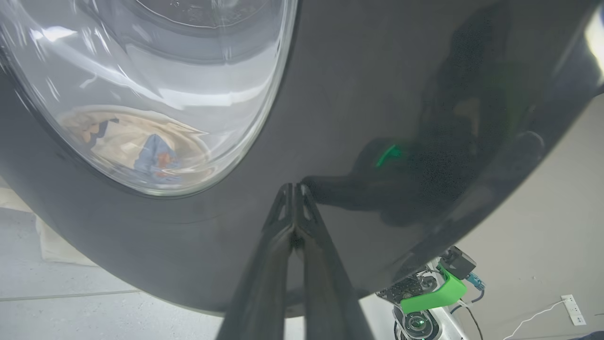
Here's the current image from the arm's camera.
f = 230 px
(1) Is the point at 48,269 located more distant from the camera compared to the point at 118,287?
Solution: no
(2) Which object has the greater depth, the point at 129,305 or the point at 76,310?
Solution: point at 129,305
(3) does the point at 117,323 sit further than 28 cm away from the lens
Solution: yes
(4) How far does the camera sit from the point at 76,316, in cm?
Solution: 39.6
